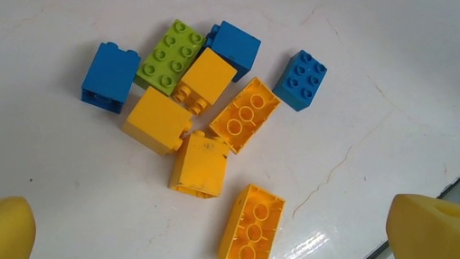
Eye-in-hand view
**Question:** Would a gripper starting at the left edge of the image have more or less risk of hitting the yellow brick at x=158, y=122 than one at the right edge?
A) less B) more
**Answer:** B

**Question:** If an object at the centre and the yellow brick at x=158, y=122 were listed from right to left, would the yellow brick at x=158, y=122 be listed after or before the centre object?
A) before B) after
**Answer:** B

